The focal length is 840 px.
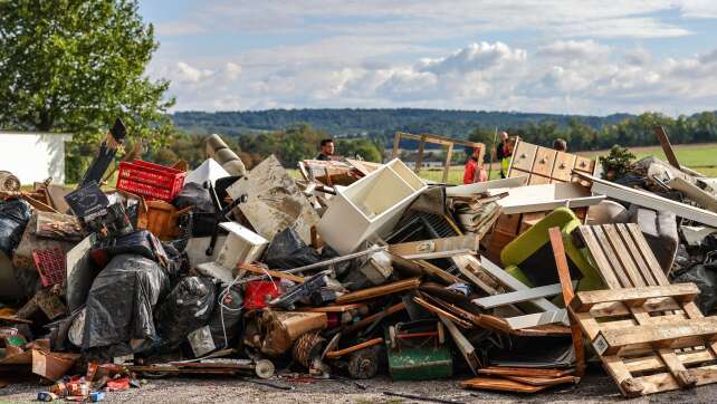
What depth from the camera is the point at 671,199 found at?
9.11 metres

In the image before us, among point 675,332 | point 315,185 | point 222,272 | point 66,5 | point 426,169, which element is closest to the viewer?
point 675,332

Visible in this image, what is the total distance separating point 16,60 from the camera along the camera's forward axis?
35.2 metres

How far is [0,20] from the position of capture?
34.8 meters

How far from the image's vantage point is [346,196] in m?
8.11

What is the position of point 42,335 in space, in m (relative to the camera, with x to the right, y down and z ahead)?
(-2.82, 1.19, 7.50)

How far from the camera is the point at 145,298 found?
6.83 meters

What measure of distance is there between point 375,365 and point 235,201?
8.27 ft

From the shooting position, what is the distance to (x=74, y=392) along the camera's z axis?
6.29 metres

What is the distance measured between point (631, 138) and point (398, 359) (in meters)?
45.4

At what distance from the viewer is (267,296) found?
23.1 ft

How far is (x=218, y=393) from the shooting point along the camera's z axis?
6.26 m

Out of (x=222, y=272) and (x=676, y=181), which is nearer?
(x=222, y=272)

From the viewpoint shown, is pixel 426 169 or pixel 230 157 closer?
pixel 230 157

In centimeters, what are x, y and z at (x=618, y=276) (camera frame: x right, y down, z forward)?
(204, 58, 659)

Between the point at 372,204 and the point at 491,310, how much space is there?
2347mm

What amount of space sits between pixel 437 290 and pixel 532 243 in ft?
3.01

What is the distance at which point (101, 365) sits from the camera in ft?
21.8

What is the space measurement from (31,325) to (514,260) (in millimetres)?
4345

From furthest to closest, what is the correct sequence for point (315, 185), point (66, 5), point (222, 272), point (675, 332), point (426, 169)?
point (66, 5) > point (426, 169) > point (315, 185) > point (222, 272) > point (675, 332)

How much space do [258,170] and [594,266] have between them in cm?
349

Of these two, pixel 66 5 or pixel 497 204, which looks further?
pixel 66 5

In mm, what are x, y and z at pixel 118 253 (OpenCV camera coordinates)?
(-2027, 439, 7113)
